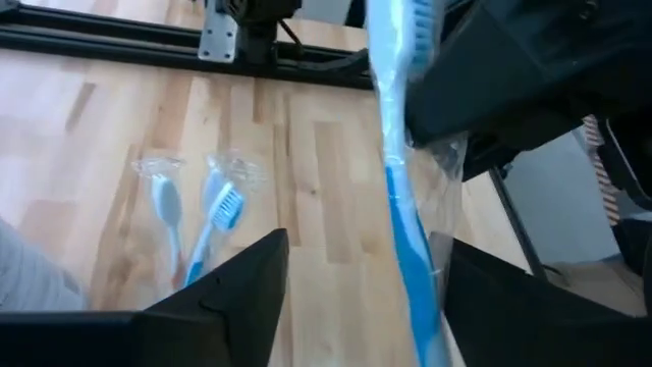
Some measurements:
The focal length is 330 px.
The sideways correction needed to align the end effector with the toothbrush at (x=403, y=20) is 0.9 centimeters right.
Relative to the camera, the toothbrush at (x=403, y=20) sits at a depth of 8.5 centimeters.
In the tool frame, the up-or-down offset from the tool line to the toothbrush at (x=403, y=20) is 6.7 centimeters up.
